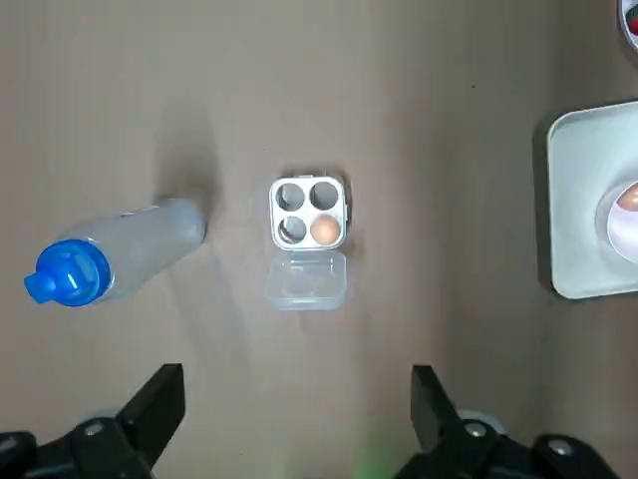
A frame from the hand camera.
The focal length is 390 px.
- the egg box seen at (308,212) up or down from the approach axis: up
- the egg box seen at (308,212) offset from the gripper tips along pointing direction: 39.7 centimetres
